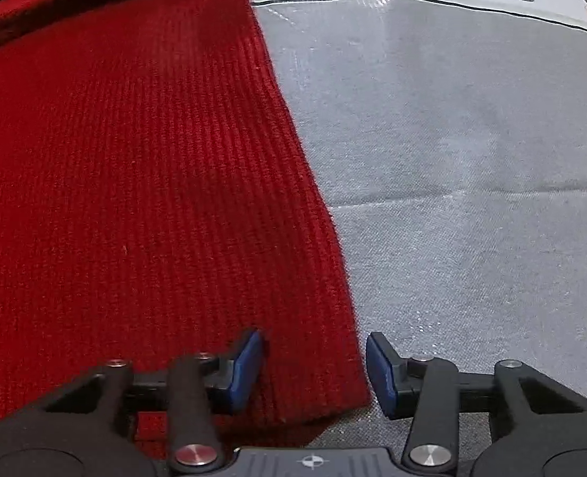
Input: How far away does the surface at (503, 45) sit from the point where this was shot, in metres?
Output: 0.266
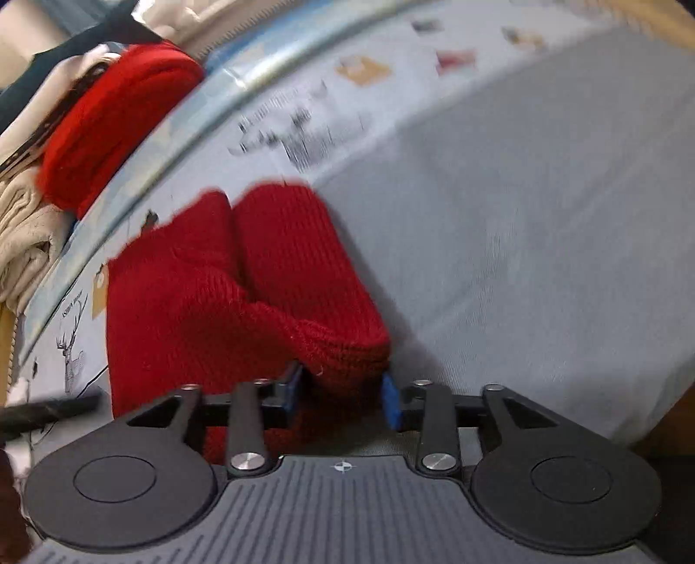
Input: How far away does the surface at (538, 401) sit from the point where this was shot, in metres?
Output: 0.191
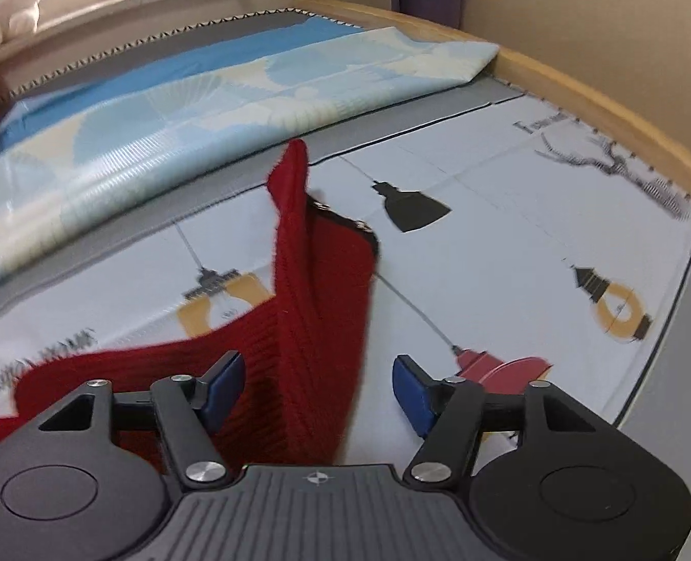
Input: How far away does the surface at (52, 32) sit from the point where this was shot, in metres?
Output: 0.579
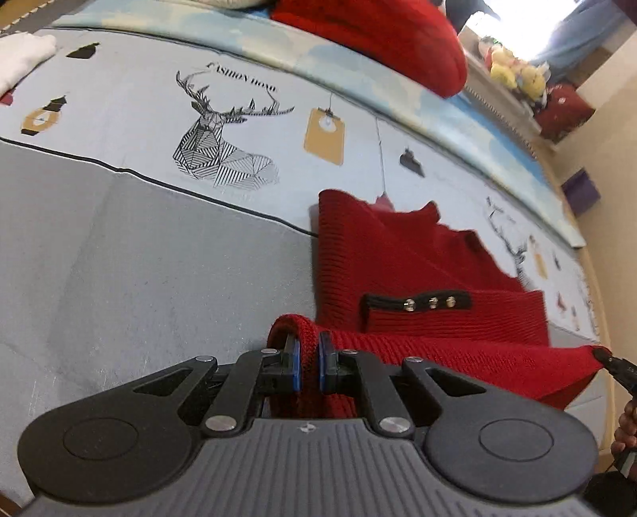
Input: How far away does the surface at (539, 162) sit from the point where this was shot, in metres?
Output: 1.156
